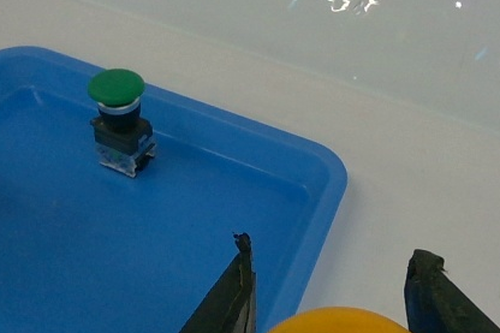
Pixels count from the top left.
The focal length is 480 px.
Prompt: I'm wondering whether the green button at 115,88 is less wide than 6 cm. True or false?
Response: True.

